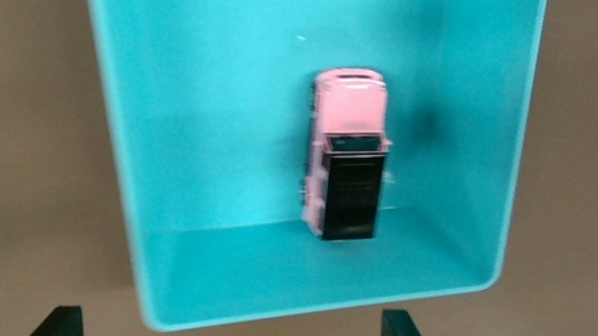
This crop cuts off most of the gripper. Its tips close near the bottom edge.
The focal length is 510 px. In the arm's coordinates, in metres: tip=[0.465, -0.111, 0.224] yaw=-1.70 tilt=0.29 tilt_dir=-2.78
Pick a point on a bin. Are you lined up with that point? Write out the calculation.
Bin: pixel (215, 108)
Going straight down, the gripper lands at: (209, 105)
Gap right in the picture ≈ 0.004 m
Gap up in the picture ≈ -0.002 m
Picture right, in the arm's axes = (cos(yaw), sin(yaw)) = (cos(-1.70), sin(-1.70)) = (-0.129, -0.992)
Picture up, in the arm's axes = (-sin(yaw), cos(yaw)) = (0.992, -0.129)
Move = gap right × picture right + gap up × picture up = 0.004 × (-0.129, -0.992) + (-0.002) × (0.992, -0.129) = (-0.003, -0.004) m
New position = tip + move = (0.465, -0.111) + (-0.003, -0.004) = (0.462, -0.115) m
Distance to move = √((-0.003)² + (-0.004)²) = 0.005 m
Lined up (within 0.02 m)? 0.005 < 0.02, so yes
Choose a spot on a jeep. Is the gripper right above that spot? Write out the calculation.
Jeep: pixel (346, 154)
Going straight down, the gripper lands at: (209, 105)
Gap right in the picture ≈ 0.094 m
Gap up in the picture ≈ -0.027 m
Picture right, in the arm's axes = (cos(yaw), sin(yaw)) = (cos(-1.70), sin(-1.70)) = (-0.129, -0.992)
Picture up, in the arm's axes = (-sin(yaw), cos(yaw)) = (0.992, -0.129)
Move = gap right × picture right + gap up × picture up = 0.094 × (-0.129, -0.992) + (-0.027) × (0.992, -0.129) = (-0.039, -0.090) m
New position = tip + move = (0.465, -0.111) + (-0.039, -0.090) = (0.426, -0.201) m
Distance to move = √((-0.039)² + (-0.090)²) = 0.098 m
Lined up (within 0.02 m)? 0.098 ≥ 0.02, so no
